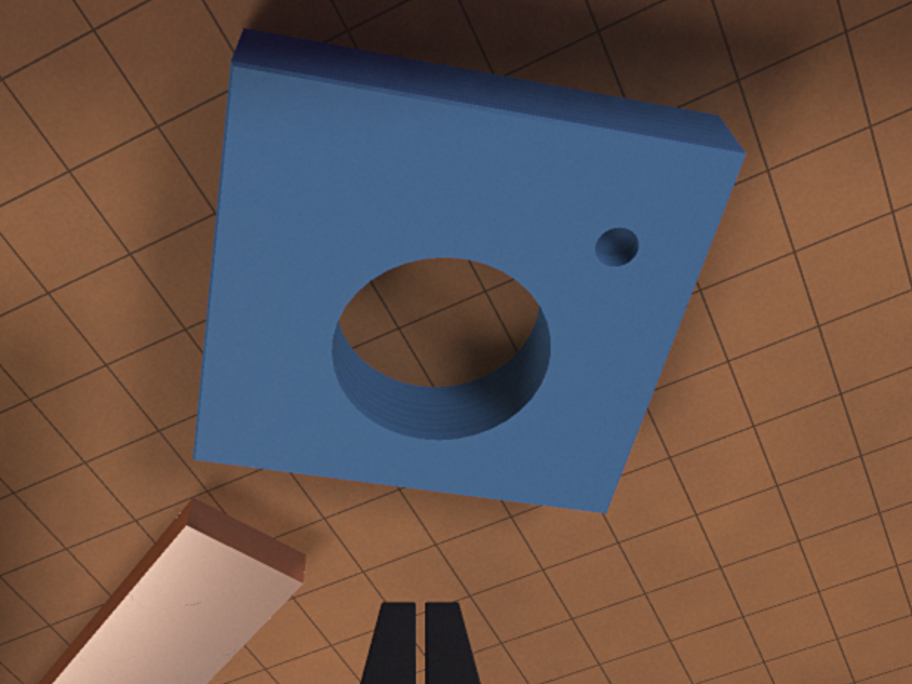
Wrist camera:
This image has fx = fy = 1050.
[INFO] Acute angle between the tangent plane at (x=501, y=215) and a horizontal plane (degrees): 0°
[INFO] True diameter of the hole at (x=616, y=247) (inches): 0.3 inches
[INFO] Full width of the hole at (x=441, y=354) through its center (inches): 1.5 inches
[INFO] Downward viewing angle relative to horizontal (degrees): 57°
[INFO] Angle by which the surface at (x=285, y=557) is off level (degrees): 90°
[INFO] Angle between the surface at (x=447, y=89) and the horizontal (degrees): 90°
